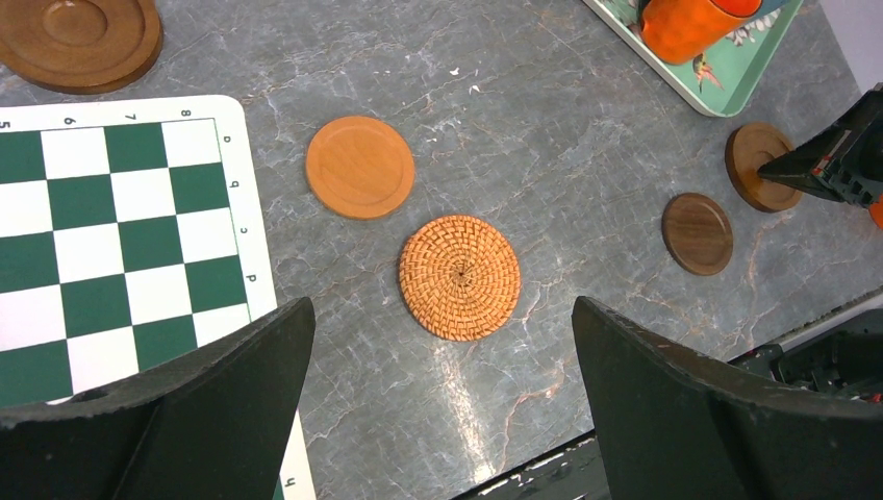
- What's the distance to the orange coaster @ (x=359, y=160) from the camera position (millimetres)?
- The orange coaster @ (x=359, y=160) is at a depth of 375 mm.
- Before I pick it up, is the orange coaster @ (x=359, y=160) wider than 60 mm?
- yep
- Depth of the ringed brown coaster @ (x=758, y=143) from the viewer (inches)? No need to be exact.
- The ringed brown coaster @ (x=758, y=143) appears at a camera distance of 21 in.
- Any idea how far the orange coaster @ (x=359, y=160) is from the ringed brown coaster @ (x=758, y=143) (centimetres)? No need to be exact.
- In the real scene, the orange coaster @ (x=359, y=160) and the ringed brown coaster @ (x=758, y=143) are separated by 47 cm, point to point.
